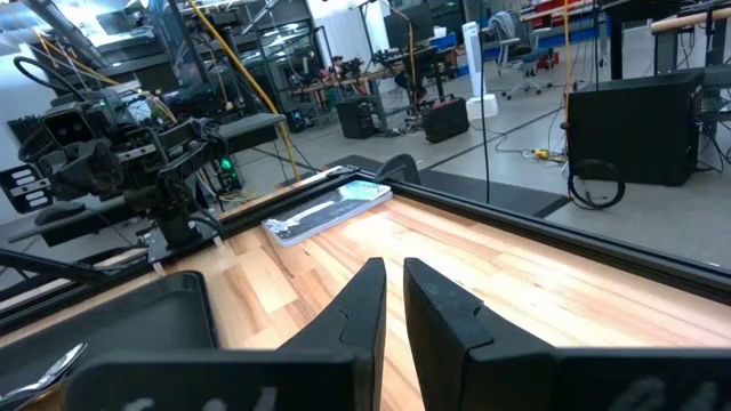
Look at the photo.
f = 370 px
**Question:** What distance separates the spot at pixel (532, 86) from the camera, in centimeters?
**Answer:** 532.6cm

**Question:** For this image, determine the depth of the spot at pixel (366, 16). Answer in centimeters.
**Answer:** 500.8cm

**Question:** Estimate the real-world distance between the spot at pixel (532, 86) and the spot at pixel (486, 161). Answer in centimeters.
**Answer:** 290.8cm

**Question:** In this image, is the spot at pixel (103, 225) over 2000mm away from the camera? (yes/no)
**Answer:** no

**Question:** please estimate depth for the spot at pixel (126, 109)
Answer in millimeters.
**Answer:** 503mm

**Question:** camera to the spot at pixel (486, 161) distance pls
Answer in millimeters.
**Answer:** 3178mm

